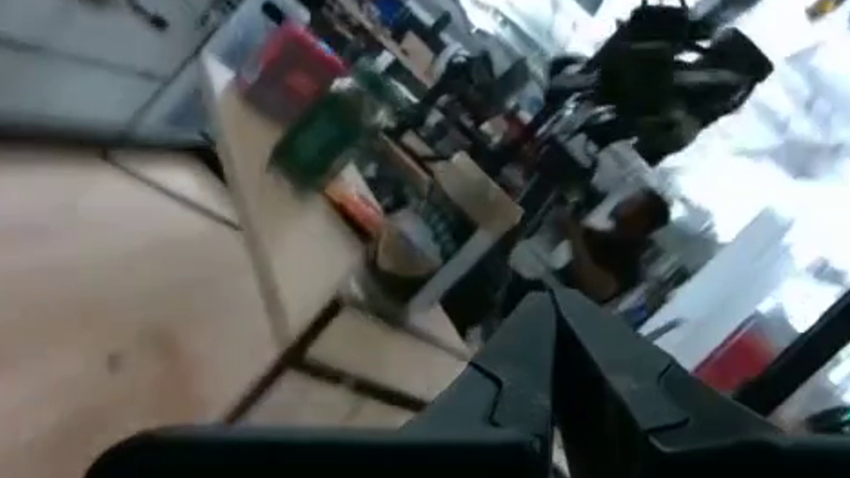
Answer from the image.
Operator: Should the TCP slide left or right to align with the green-lidded jar?
(A) left
(B) right
Robot: A
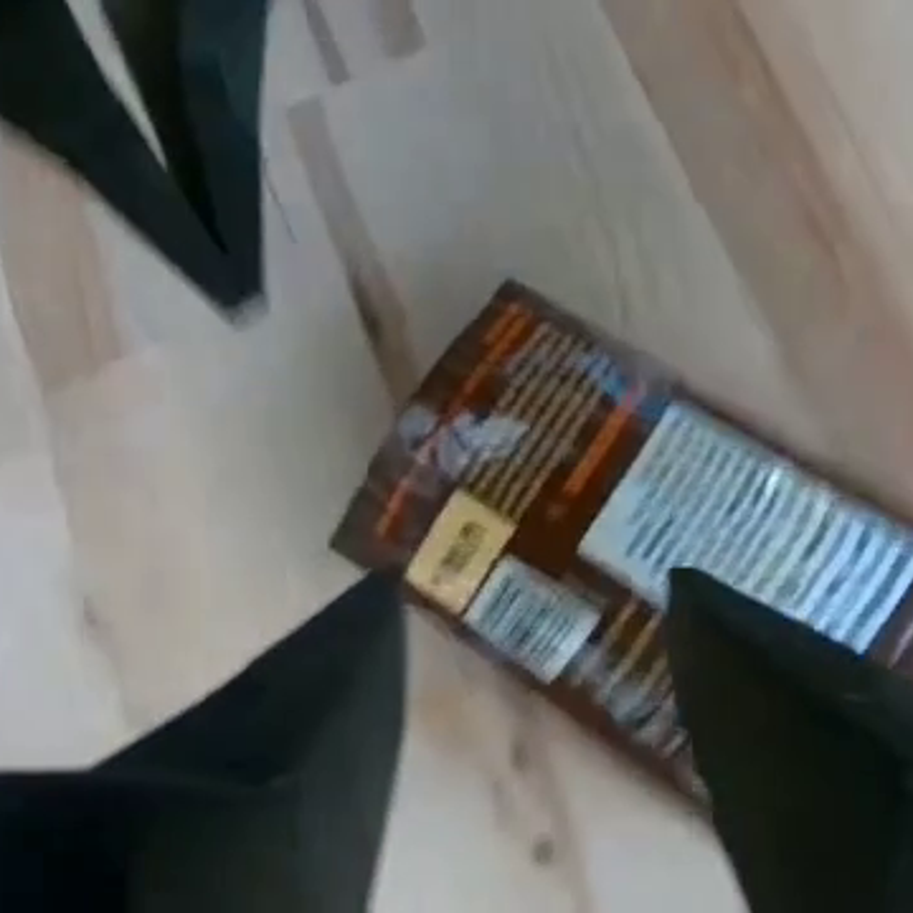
Operator: Should the TCP slide left or right to align with the brown packet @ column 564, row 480?
(A) left
(B) right
Robot: B
